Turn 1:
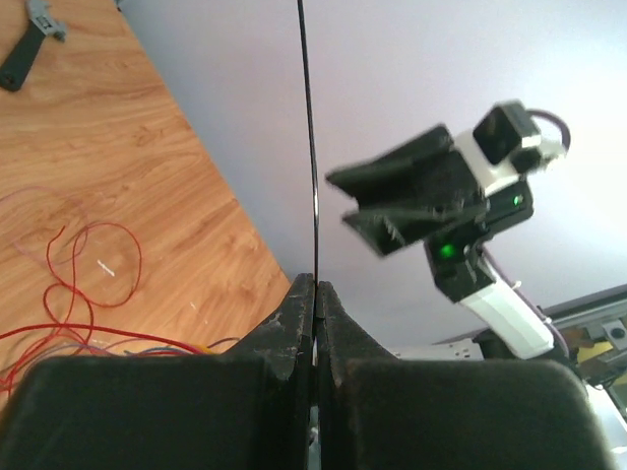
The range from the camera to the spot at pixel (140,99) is 67 cm.
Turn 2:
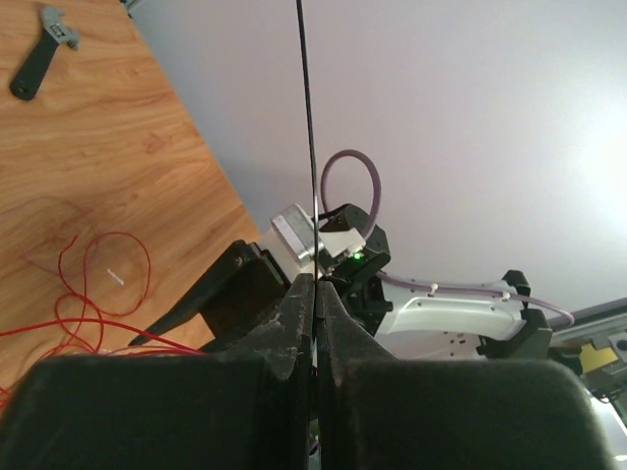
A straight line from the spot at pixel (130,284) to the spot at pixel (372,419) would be 52 cm long.
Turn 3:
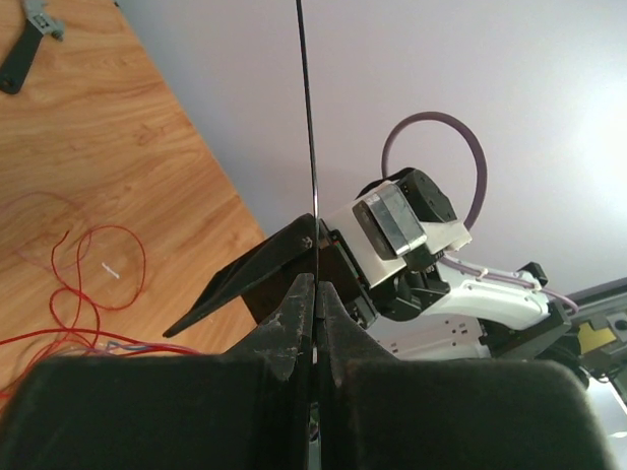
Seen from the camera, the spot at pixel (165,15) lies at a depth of 76 cm.
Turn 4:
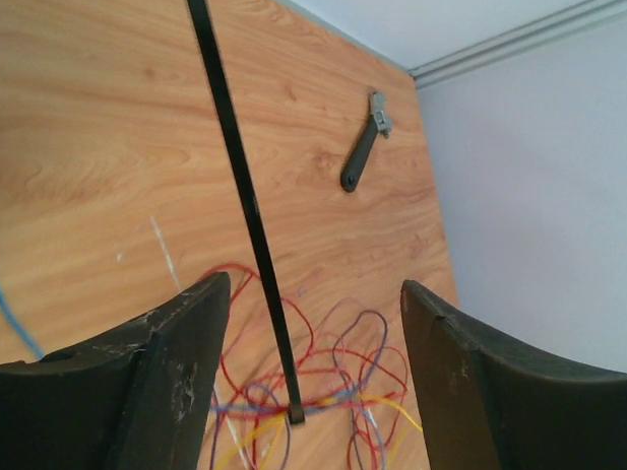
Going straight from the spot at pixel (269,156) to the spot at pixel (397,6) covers 30 cm.
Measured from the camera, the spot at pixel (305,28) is 40 cm away.
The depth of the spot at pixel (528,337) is 70 cm.
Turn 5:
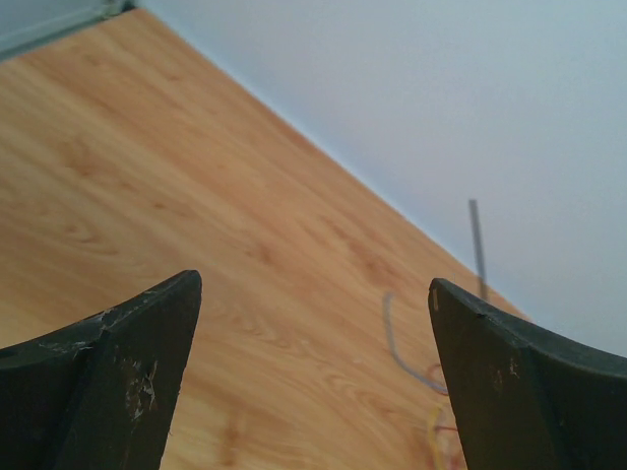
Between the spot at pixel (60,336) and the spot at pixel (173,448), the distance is 22 cm.
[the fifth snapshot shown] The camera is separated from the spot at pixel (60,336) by 9 cm.
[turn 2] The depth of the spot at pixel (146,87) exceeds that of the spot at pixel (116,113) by 10 cm.
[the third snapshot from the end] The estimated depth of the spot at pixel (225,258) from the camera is 69 cm.
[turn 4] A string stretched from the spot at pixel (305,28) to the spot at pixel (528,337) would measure 63 cm.
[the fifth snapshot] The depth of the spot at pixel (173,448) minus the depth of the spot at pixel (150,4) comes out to -28 cm.
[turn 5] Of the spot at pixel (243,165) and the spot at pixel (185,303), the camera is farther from the spot at pixel (243,165).
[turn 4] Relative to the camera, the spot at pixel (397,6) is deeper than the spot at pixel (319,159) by 10 cm.
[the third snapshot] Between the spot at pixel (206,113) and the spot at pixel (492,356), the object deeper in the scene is the spot at pixel (206,113).
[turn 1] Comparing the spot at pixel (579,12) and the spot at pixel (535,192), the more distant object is the spot at pixel (535,192).
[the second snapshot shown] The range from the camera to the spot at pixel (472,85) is 71 cm.
